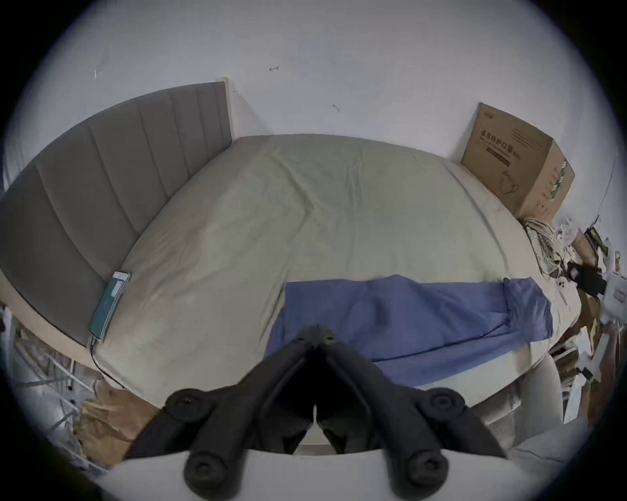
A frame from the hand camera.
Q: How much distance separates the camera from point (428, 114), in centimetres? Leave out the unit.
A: 75.5
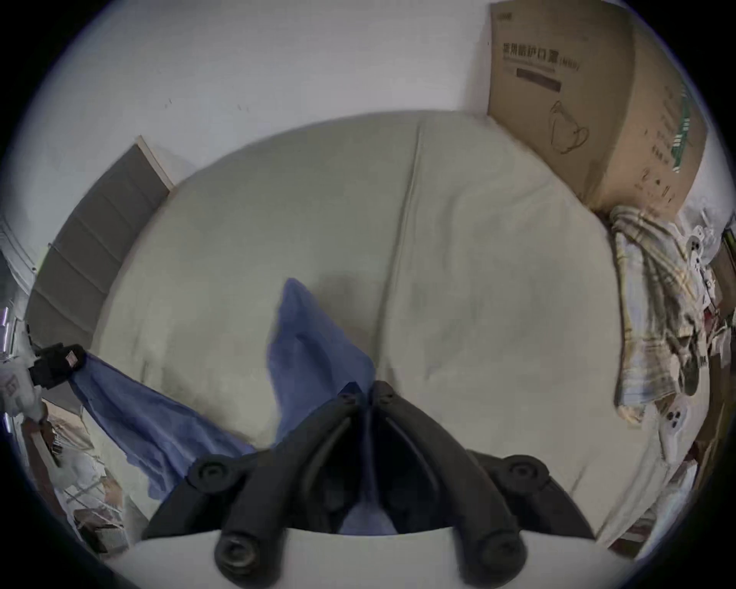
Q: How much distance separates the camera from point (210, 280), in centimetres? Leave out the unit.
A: 29.5
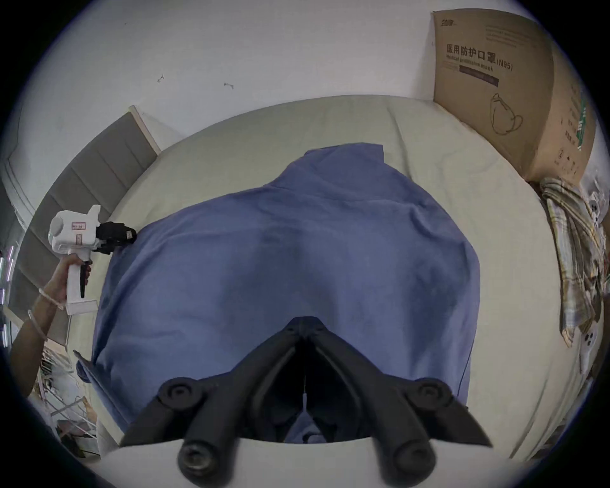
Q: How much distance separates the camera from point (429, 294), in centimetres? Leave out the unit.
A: 14.2
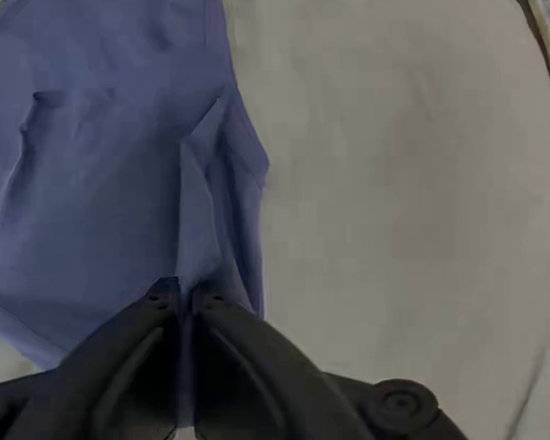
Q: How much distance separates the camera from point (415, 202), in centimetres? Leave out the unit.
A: 16.9
